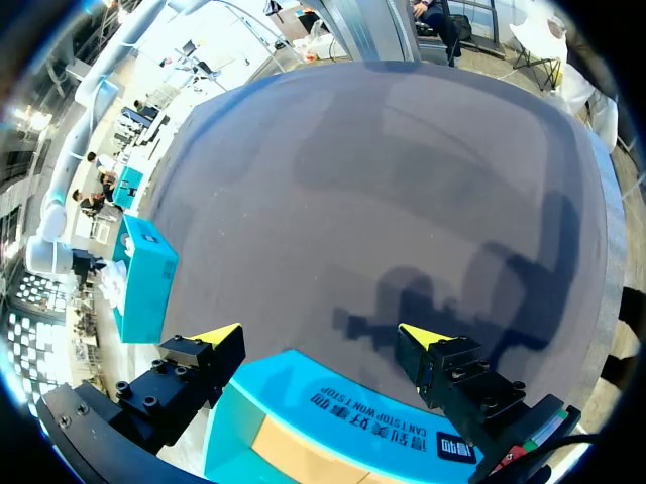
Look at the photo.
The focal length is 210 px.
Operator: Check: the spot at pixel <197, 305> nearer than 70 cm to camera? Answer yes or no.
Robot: Yes
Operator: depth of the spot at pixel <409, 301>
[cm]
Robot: It's roughly 24.7 cm from the lens.
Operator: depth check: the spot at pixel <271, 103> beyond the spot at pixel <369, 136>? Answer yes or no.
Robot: Yes
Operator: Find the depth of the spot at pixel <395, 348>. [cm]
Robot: Maybe 23.8 cm.
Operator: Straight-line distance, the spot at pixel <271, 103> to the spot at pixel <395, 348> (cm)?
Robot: Approximately 61.5 cm.
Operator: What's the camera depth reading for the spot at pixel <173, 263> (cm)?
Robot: Somewhere near 47.0 cm.
